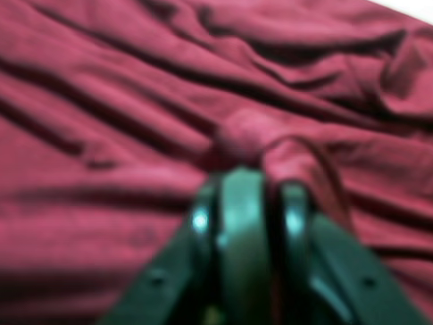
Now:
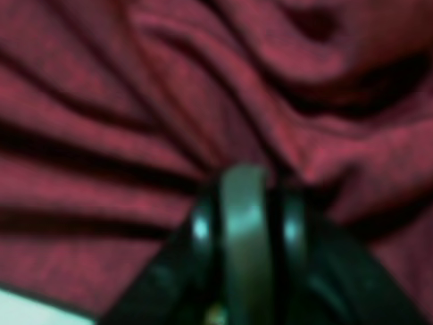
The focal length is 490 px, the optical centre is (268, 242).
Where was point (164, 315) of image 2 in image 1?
on the gripper
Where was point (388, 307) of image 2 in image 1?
on the gripper
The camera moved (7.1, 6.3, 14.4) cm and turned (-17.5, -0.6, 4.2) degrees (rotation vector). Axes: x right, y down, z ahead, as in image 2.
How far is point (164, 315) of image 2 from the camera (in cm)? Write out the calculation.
In image 1: it moves with the camera, so can't triangulate
Depth by eye ≈ 7.4 cm
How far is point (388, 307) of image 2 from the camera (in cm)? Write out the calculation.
In image 1: it moves with the camera, so can't triangulate
Depth by eye ≈ 7.6 cm
